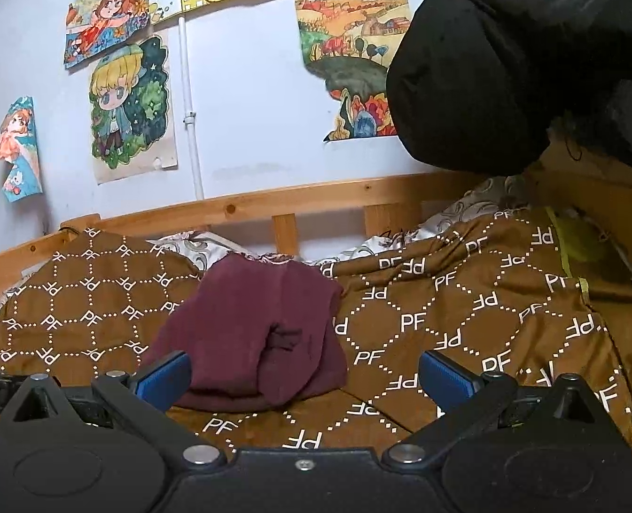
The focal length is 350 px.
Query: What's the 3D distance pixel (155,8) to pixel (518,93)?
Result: around 82.9 centimetres
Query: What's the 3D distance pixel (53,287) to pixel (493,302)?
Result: around 67.1 centimetres
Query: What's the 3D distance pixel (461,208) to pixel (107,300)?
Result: around 62.7 centimetres
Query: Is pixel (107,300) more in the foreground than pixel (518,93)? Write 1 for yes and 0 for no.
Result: 0
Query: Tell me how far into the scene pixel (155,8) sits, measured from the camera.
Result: around 64.9 centimetres
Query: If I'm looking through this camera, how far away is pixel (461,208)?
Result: around 57.4 centimetres
